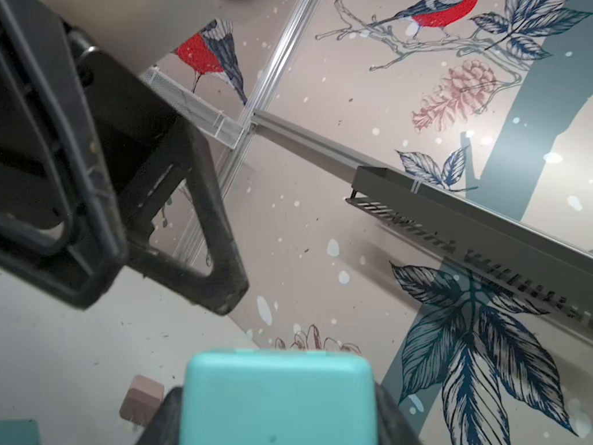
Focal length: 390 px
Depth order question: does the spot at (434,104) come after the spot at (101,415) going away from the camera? Yes
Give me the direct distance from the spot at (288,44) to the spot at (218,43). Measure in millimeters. 201 mm
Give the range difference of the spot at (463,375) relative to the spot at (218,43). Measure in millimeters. -177 mm
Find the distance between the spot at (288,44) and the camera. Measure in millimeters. 961 mm
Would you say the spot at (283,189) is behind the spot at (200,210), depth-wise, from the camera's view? Yes
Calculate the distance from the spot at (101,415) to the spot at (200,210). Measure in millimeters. 395 mm
